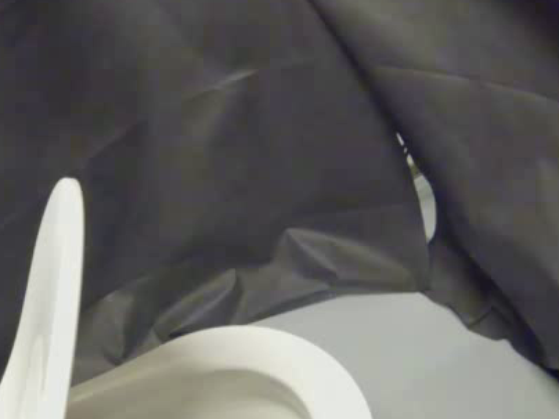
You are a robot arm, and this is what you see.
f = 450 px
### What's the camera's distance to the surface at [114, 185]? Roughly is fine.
0.89 m

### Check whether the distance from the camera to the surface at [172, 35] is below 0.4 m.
No

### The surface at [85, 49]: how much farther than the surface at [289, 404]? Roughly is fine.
0.28 m

